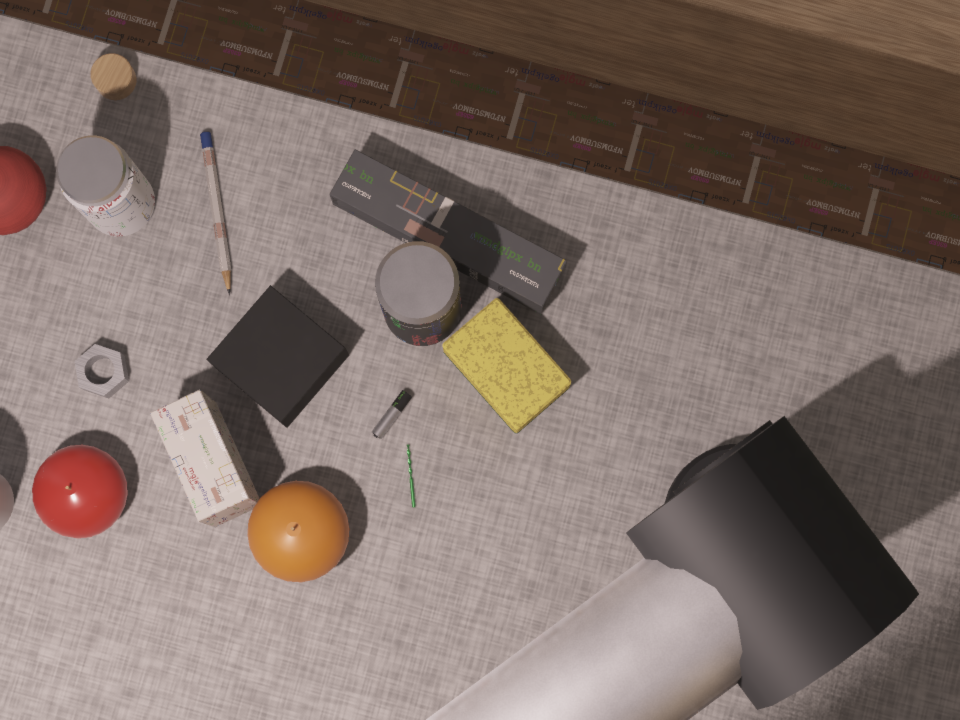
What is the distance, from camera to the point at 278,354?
1.473 meters

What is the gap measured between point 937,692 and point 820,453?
21.7 cm

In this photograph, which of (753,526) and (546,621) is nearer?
(753,526)

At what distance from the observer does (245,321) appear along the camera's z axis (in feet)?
4.845

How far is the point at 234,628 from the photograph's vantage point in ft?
4.877

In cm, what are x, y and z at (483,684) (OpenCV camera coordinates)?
(0.2, 14.8, 82.3)

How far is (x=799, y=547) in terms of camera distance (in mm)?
786

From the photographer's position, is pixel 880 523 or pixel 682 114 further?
pixel 682 114

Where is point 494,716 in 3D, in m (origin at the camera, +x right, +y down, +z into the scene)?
(0.006, 0.159, 0.803)

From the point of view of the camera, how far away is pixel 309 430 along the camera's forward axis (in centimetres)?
151.0

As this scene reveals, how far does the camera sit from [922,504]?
1.499 meters

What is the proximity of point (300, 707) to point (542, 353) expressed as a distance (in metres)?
0.352

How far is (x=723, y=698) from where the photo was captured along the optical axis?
1477 mm

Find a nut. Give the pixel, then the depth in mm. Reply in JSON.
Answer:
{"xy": [90, 360], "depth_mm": 1504}

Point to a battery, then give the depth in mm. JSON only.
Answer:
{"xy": [391, 414], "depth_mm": 1501}

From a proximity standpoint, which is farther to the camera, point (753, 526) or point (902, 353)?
point (902, 353)

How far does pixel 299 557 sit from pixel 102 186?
13.03 inches

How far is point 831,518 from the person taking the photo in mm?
796

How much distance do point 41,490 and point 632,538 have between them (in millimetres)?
742
